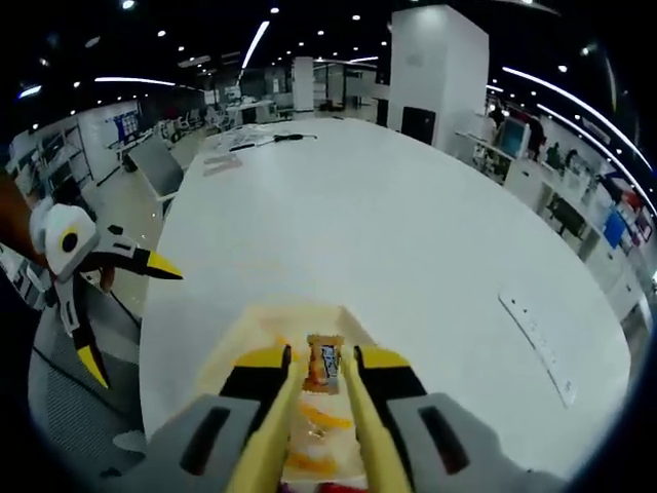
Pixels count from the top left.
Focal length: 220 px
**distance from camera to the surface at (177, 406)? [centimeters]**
Depth: 16.5 cm.

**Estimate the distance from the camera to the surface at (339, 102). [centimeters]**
That's 504.9 cm.

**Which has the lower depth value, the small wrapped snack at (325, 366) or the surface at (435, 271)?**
I'd say the small wrapped snack at (325, 366).

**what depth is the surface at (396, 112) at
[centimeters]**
The camera is 250.7 cm from the surface at (396, 112).

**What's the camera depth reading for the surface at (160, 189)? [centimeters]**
Estimated at 95.2 cm.

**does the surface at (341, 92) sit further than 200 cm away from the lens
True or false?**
True

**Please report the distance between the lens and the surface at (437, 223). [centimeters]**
It's 43.6 cm away.

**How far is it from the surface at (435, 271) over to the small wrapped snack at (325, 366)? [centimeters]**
Close to 28.6 cm.

